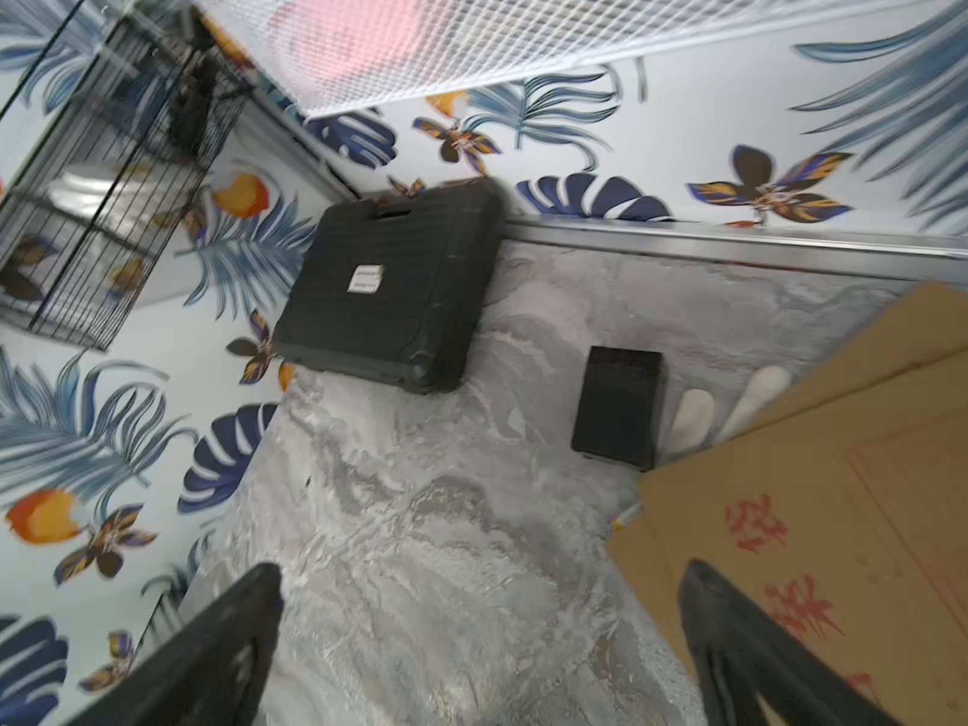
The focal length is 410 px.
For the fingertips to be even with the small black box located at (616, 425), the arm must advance 25.3 cm.
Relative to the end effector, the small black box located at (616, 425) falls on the right.
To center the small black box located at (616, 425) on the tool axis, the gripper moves 12.2 cm right and 13.7 cm down.
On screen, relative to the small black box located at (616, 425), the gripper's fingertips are lower.
